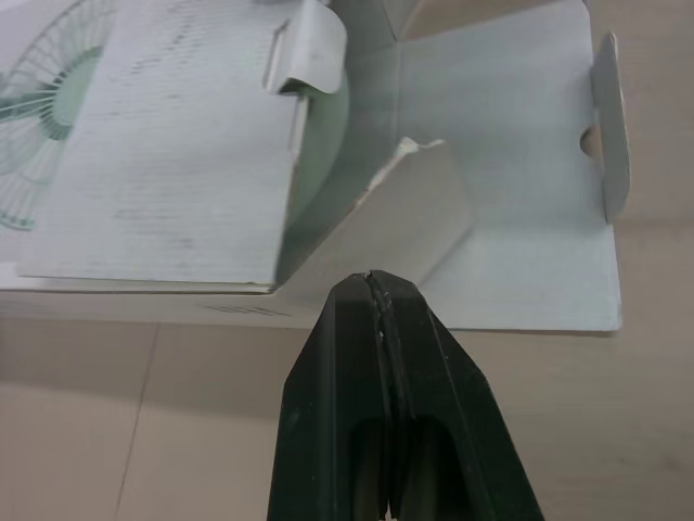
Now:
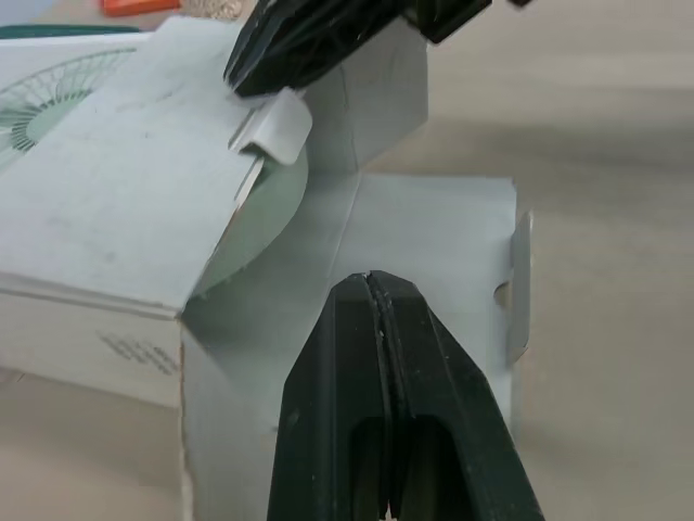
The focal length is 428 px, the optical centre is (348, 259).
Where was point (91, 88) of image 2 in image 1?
[95, 46]
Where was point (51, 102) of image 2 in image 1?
[63, 74]
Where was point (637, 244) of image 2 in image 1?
out of view
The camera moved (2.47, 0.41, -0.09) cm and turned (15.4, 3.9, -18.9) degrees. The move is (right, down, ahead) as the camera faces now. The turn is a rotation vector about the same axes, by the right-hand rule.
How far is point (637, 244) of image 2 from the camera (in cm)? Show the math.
Same point in image 1: out of view, so can't triangulate
Depth ~ 19.6 cm
